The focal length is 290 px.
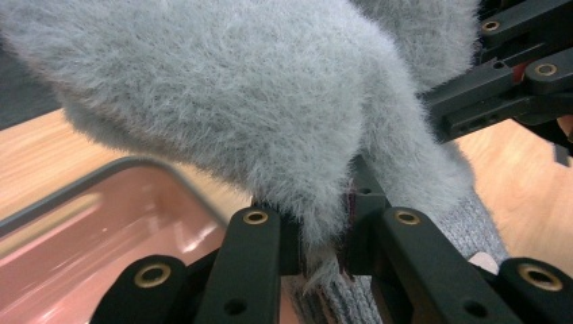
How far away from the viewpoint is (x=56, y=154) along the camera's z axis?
0.32 metres

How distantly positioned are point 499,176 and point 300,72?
458 millimetres

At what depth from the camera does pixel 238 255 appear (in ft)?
0.20

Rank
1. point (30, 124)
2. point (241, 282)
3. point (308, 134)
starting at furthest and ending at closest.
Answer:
1. point (30, 124)
2. point (308, 134)
3. point (241, 282)

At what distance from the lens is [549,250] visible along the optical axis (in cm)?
35.8

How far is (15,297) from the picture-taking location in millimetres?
234

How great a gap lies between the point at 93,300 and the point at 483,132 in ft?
1.82

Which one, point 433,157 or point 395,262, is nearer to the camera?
point 395,262

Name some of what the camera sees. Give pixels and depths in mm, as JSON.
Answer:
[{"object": "fuzzy fabric", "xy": [284, 107], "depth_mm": 79}, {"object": "tray", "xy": [102, 223], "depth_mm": 258}]

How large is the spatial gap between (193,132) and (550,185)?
1.770 ft

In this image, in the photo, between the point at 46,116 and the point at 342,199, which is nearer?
the point at 342,199

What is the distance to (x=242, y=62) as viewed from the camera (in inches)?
3.00

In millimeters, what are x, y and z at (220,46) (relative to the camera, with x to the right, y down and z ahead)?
(-19, -34, 86)

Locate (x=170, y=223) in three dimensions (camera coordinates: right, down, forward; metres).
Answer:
(-0.118, 0.063, 0.299)

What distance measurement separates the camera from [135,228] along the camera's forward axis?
0.943 ft

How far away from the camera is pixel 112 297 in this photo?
1.99 inches

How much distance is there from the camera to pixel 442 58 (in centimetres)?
10.9

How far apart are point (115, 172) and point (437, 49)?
235 millimetres
